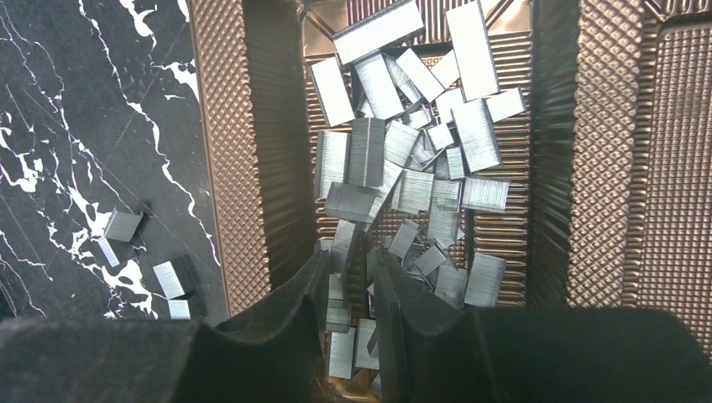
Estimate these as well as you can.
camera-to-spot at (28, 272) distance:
22.3 centimetres
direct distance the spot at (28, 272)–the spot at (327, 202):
20.7 centimetres
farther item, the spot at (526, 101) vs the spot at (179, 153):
the spot at (179, 153)
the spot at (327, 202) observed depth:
15.6 centimetres
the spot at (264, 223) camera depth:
12.7 centimetres
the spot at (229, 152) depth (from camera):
12.4 centimetres
